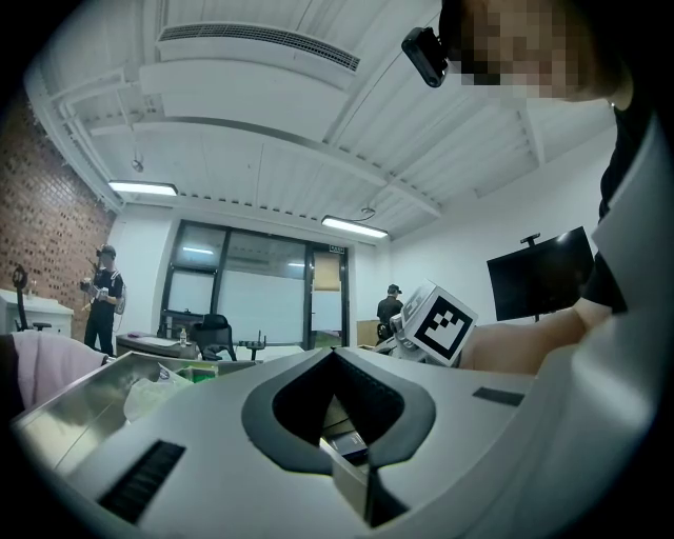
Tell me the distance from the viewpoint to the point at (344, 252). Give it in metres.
3.885m.

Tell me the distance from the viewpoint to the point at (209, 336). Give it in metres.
1.427m.

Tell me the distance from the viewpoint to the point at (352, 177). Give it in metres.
2.080m.

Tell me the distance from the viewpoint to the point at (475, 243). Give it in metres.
2.081m.

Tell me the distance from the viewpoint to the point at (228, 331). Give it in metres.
1.692m.

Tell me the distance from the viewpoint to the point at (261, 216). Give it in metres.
2.689m.

